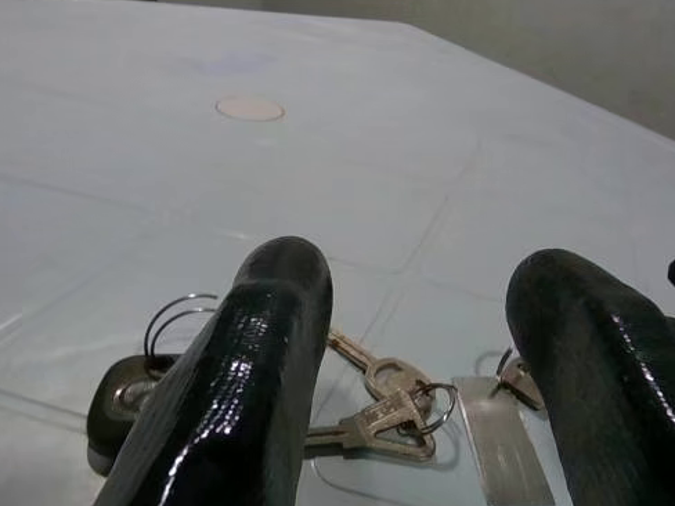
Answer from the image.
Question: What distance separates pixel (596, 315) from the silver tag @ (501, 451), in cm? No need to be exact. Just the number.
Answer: 12

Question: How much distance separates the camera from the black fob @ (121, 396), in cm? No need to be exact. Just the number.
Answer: 17

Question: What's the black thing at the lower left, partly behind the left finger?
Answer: It looks like a black key fob with a metal ring attached.

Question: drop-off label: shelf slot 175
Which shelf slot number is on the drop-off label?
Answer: The drop-off label says slot 175.

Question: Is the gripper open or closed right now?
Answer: The gripper is open.

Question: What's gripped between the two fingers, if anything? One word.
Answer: Nothing

